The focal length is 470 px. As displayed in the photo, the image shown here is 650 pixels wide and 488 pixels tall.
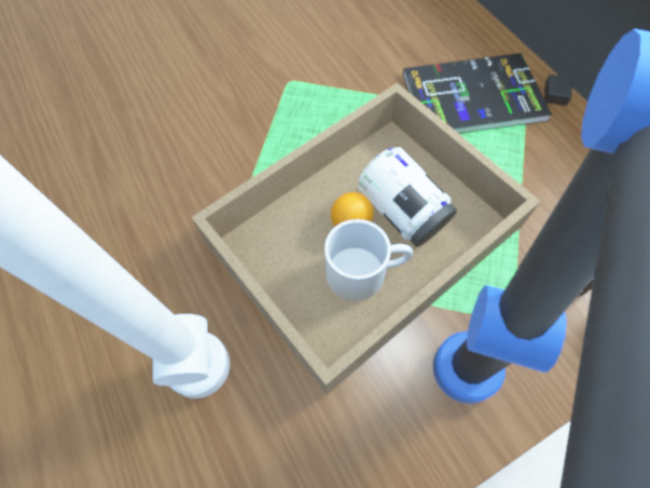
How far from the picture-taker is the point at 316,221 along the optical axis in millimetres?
749

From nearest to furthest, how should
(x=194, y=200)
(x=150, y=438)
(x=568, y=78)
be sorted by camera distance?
(x=150, y=438) < (x=194, y=200) < (x=568, y=78)

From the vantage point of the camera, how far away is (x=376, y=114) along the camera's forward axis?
786mm

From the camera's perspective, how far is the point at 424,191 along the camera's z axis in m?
0.66

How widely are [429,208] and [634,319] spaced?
0.44 meters

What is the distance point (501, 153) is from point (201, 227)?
0.51 metres

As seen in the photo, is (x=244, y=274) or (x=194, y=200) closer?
(x=244, y=274)

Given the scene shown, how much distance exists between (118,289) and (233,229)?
37.8cm

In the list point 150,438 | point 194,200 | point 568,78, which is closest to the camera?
point 150,438

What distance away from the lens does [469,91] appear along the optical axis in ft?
2.79

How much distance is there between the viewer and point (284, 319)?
60.4cm

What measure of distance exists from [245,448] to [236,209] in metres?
0.33

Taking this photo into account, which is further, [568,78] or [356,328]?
[568,78]

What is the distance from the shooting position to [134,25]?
966 mm

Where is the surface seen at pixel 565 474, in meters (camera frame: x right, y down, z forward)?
(0.116, 0.111, 0.227)

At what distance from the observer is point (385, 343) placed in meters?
0.66

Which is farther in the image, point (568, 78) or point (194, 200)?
point (568, 78)

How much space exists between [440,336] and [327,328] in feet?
0.53

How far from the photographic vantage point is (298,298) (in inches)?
27.25

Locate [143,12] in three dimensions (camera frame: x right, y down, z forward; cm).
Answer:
(-37.6, -48.0, 98.4)

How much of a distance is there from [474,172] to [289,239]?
0.31m

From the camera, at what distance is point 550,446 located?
138.4 cm

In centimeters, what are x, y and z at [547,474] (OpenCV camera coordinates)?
(63.5, 65.8, 135.1)
